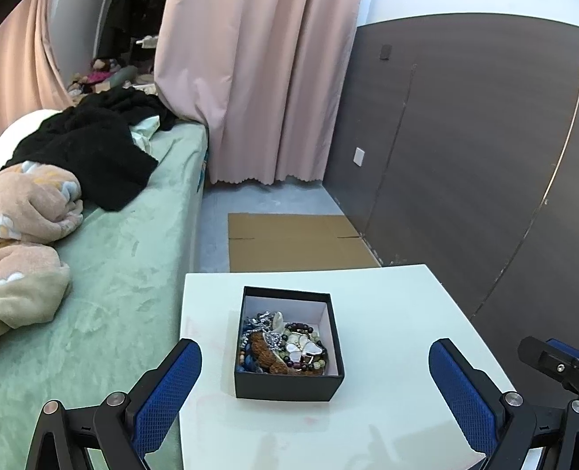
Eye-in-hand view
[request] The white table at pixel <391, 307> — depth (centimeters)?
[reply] about 37.8 centimeters
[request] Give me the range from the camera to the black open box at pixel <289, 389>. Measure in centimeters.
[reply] about 22.8 centimeters
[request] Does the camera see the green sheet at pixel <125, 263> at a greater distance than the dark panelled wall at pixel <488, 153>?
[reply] no
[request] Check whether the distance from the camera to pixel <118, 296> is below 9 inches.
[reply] no
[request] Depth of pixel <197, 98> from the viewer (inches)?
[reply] about 47.1 inches
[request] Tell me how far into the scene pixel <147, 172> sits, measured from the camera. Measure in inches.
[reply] about 23.7 inches
